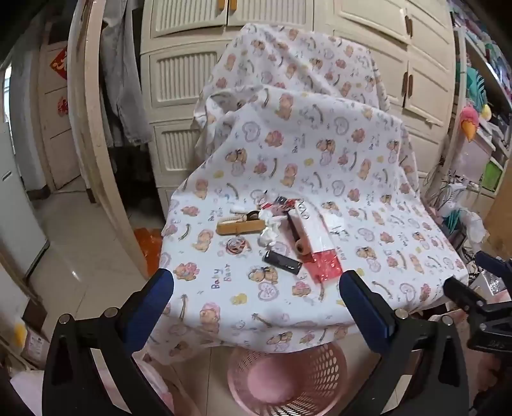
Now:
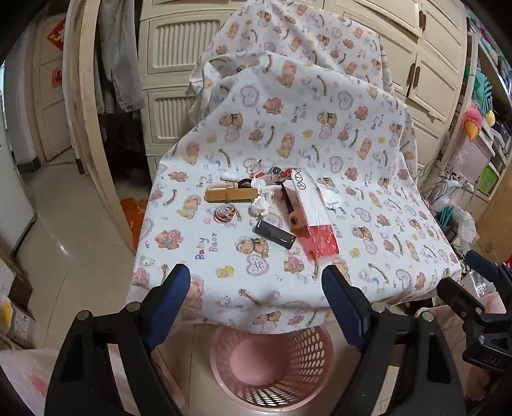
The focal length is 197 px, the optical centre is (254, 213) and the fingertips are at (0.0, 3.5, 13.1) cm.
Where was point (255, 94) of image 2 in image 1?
[256, 129]
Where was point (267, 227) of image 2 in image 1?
[275, 256]
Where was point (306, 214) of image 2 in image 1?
[310, 242]
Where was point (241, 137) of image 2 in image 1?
[246, 170]
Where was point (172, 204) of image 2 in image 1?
[186, 238]
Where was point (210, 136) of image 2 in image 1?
[217, 172]
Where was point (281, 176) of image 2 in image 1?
[286, 207]
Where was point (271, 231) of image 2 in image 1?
[279, 259]
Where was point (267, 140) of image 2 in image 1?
[270, 172]
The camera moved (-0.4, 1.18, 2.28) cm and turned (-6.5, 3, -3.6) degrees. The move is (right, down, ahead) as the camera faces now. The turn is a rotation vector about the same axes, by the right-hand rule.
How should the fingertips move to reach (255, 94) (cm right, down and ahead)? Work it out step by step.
Same point in image 1: (256, 129)
Lens distortion: too large to triangulate
Estimated depth ≈ 26.8 cm
Right of the camera ≈ 0.2 cm
Down from the camera ≈ -18.6 cm
From the fingertips = (right, down, depth) - fingertips = (0.2, -18.6, 26.8) - (0.0, 3.5, 13.1) = (0.2, -22.1, 13.7) cm
Between the fingers? no
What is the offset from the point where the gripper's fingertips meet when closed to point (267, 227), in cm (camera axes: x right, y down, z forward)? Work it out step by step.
Same point in image 1: (275, 256)
Lens distortion: small
With the camera's turn undone = (275, 256) rotated by (6.5, -3, 3.6) degrees = (262, 234)
Disparity in y = 234 - 227 = 7 px, too small to triangulate
Estimated depth ≈ 23.2 cm
Right of the camera = (x - centre x) × depth / focal length = (267 - 254) × 23.2 / 197 = 1.5 cm
Down from the camera = (y - centre y) × depth / focal length = (227 - 213) × 23.2 / 197 = 1.6 cm
From the fingertips = (right, down, depth) - fingertips = (1.5, 1.6, 23.2) - (0.0, 3.5, 13.1) = (1.5, -1.9, 10.1) cm
Between the fingers? no
